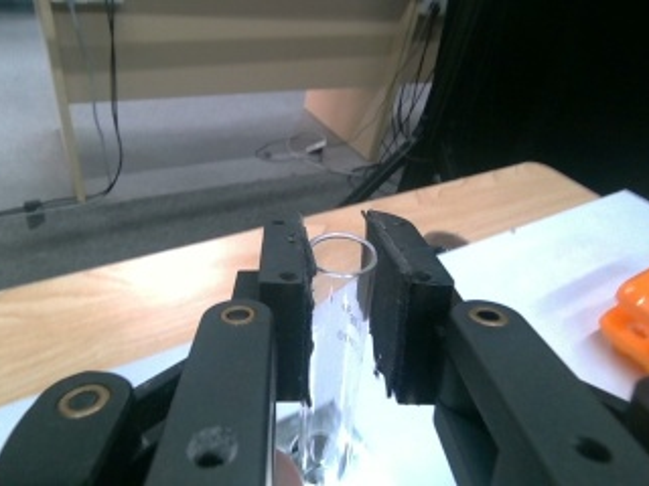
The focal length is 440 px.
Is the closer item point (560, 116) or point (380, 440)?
point (380, 440)

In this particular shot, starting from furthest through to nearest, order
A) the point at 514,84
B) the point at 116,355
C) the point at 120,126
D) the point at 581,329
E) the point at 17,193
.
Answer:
the point at 120,126 > the point at 17,193 > the point at 514,84 > the point at 581,329 > the point at 116,355

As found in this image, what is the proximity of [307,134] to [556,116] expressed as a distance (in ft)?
3.615

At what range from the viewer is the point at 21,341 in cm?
24.6

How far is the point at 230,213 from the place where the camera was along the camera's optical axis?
1.463 metres

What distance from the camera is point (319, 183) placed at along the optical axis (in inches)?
67.56

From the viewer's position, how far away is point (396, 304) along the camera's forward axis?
0.083 m

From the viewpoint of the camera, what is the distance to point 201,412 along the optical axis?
51 millimetres

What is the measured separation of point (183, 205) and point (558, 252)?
1.276 m

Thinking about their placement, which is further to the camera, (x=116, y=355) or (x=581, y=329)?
(x=581, y=329)

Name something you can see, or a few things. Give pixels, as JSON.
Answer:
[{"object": "clear glass test tube", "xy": [337, 337]}]

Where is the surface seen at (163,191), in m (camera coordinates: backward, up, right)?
(-1.504, 0.182, -0.567)

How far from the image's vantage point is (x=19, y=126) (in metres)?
1.684

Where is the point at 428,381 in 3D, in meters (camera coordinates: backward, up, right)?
(-0.085, -0.026, 0.020)

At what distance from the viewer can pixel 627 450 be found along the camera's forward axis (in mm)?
50

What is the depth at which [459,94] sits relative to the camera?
4.351ft

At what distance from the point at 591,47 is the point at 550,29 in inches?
4.76

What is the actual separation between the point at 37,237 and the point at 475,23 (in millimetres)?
1373
